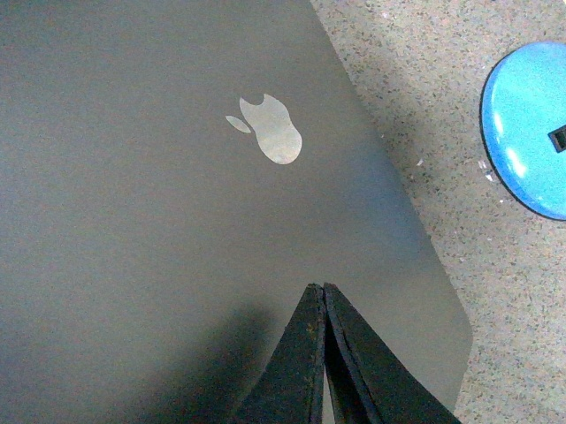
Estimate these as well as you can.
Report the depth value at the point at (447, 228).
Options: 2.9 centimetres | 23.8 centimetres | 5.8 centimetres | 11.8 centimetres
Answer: 23.8 centimetres
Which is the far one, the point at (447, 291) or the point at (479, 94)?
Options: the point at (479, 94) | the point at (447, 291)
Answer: the point at (479, 94)
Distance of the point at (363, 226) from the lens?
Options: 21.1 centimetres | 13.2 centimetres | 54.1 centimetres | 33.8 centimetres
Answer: 21.1 centimetres
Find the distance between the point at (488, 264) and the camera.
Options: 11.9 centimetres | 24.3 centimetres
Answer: 24.3 centimetres
